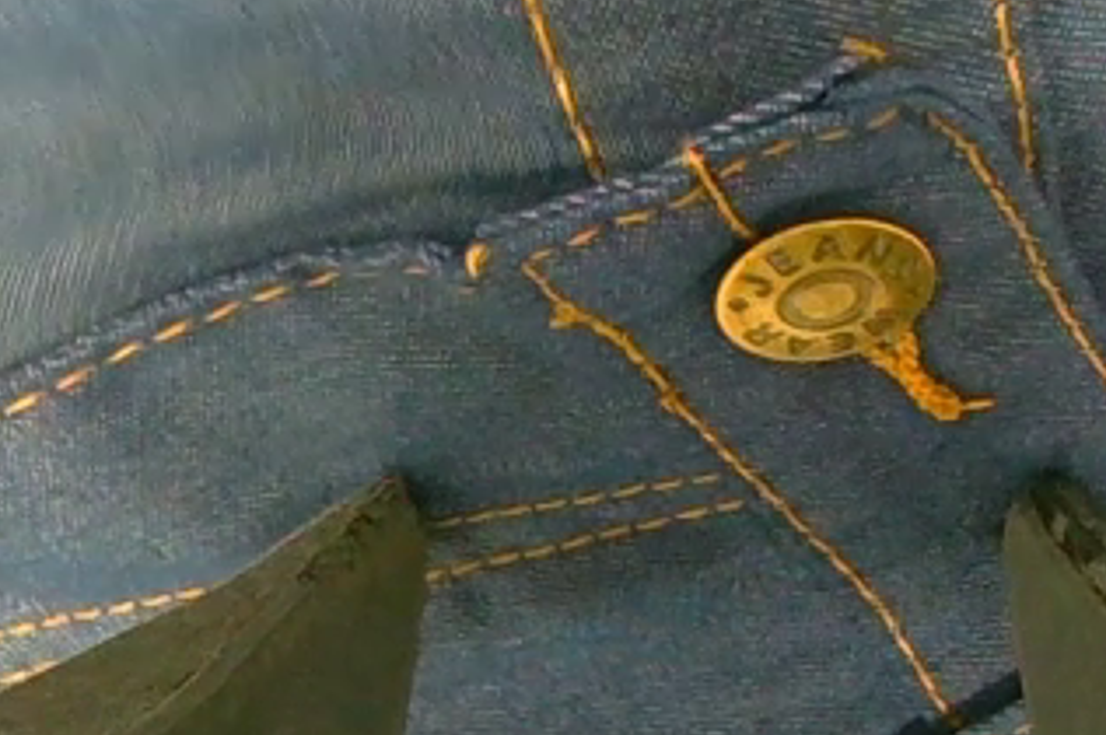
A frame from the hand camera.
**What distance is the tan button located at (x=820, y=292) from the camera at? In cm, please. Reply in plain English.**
The tan button located at (x=820, y=292) lies at roughly 12.9 centimeters from the camera.

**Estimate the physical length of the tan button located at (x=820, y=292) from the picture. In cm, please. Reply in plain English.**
In real life, the tan button located at (x=820, y=292) is about 2.0 centimeters long.

